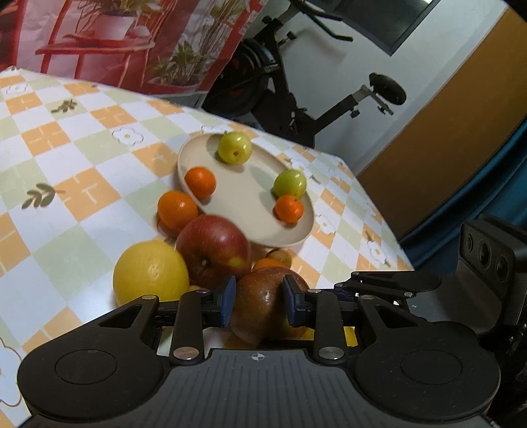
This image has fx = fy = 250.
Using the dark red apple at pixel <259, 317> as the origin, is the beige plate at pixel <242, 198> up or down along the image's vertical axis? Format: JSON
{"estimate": "up"}

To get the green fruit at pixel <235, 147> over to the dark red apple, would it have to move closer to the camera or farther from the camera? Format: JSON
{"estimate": "closer"}

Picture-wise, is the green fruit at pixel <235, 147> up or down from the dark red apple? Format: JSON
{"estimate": "up"}

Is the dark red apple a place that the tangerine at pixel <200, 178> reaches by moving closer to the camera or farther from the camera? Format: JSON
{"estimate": "closer"}

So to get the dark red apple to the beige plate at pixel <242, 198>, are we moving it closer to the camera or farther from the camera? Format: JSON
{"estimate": "farther"}

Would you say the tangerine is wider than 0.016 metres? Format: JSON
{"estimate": true}

